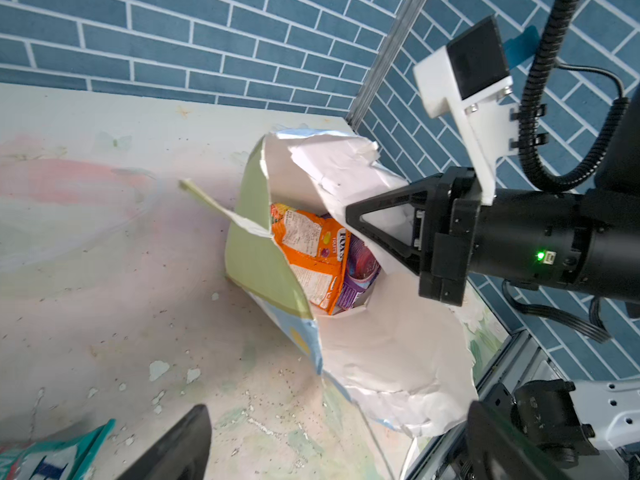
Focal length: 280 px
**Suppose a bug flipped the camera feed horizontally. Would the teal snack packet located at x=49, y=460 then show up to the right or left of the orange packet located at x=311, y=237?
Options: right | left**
right

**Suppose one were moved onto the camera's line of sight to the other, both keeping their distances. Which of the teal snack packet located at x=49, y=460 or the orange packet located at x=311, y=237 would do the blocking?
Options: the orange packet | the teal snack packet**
the teal snack packet

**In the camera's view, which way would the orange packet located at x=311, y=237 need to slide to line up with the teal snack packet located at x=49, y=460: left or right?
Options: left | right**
left

